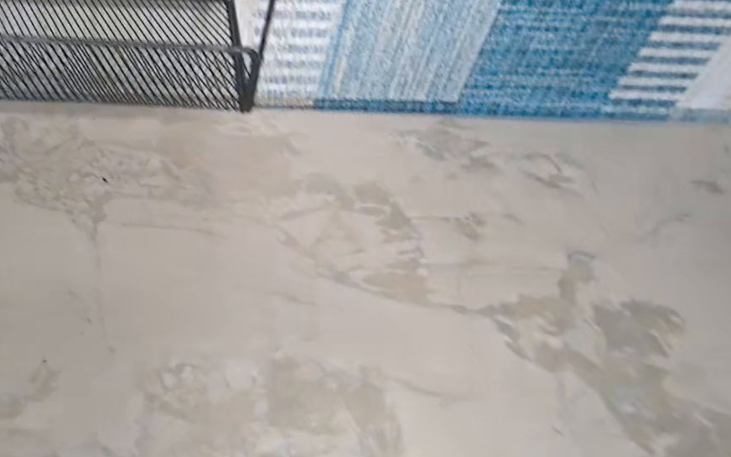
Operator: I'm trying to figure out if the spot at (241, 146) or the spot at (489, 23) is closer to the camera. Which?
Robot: spot at (241, 146)
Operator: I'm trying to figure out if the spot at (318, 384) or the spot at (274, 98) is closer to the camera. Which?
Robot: spot at (318, 384)
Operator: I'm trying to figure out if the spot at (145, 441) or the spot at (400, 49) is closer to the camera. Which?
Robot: spot at (145, 441)
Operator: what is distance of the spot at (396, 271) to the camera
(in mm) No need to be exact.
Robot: 405
